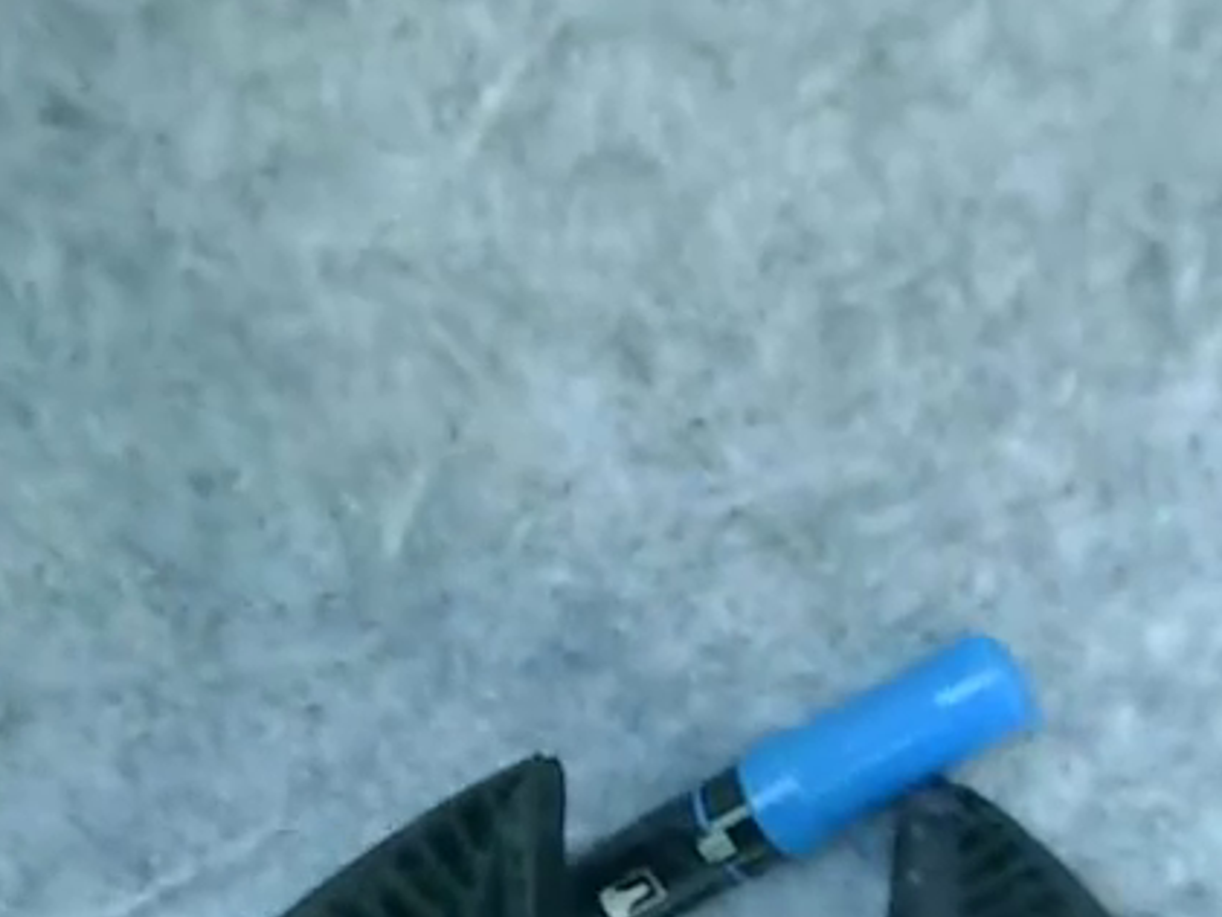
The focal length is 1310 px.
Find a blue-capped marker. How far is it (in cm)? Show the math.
Pixel: (840, 767)
Edges: (571, 906), (1019, 673)
Span in the image = √((1019 - 571)² + (906 - 673)²) = 505 px
True span ≈ 4.9 cm
Depth = focal length · true span / span in the image = 1310 · 4.9 / 505 = 12.7 cm
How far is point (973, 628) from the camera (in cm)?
11.7
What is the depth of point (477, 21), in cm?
11.8
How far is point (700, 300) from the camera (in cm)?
11.8
